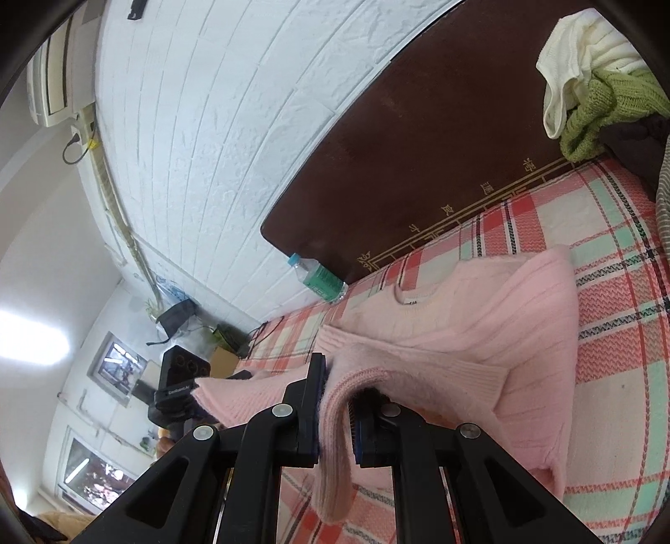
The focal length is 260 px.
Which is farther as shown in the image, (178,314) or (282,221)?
(178,314)

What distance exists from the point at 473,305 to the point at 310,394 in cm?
21.7

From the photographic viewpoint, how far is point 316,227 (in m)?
0.519

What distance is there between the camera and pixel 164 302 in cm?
178.7

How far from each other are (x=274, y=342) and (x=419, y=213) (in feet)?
2.168

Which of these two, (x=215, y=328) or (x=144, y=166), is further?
(x=215, y=328)

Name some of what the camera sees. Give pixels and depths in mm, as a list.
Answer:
- sweater [481,334]: 205 mm

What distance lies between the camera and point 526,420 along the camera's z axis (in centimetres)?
12.8

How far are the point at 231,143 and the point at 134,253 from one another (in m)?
1.092

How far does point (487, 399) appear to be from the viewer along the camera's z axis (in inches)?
6.47

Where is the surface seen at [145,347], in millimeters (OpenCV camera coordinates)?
(-1901, 535, 2026)

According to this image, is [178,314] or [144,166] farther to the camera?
[178,314]

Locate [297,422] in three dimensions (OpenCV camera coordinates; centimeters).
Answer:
(-1.3, 4.4, 8.1)

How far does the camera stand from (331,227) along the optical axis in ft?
1.654

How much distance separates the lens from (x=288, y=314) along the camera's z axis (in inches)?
39.11

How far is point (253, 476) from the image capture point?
52 mm

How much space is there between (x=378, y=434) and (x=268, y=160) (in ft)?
1.625

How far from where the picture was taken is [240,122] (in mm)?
379
